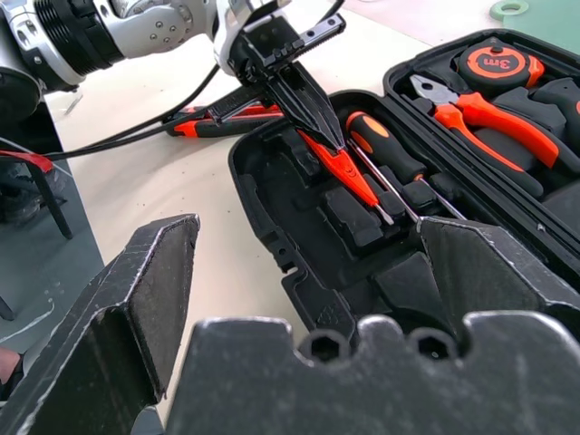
Can I get the width of the screwdriver handle seen at 369,133?
Answer:
23 millimetres
From the camera, how far is the screwdriver handle seen at 369,133?
Answer:
280 millimetres
